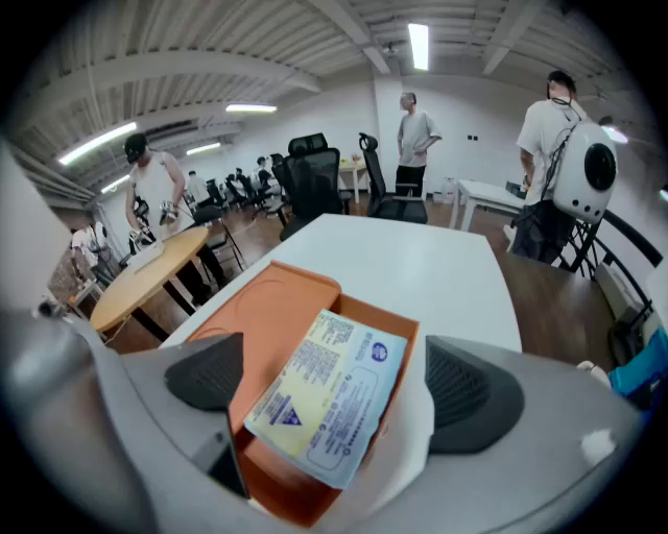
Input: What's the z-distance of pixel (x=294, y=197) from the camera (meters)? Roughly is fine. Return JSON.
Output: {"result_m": 1.4}
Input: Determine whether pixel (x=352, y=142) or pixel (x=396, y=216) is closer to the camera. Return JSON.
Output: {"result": "pixel (x=396, y=216)"}
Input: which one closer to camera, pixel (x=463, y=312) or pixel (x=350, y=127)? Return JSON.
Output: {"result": "pixel (x=463, y=312)"}
